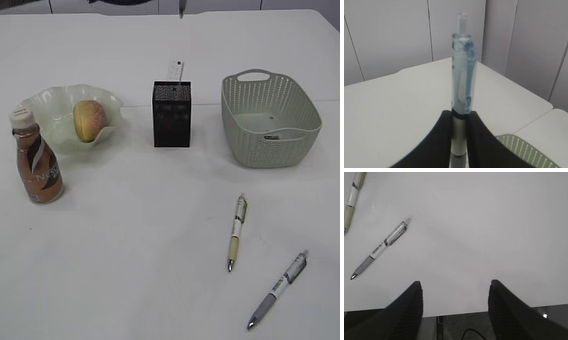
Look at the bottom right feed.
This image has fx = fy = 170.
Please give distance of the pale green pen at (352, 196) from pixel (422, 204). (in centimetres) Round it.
That's roughly 12 cm.
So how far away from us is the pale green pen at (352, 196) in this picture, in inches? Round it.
The pale green pen at (352, 196) sits about 12 in away.
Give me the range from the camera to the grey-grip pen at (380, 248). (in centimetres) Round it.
It's about 31 cm away.
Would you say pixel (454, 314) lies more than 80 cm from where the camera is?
no
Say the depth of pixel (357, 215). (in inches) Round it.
The camera is 12 in from pixel (357, 215).
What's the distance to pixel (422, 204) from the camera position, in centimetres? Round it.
Close to 32 cm.
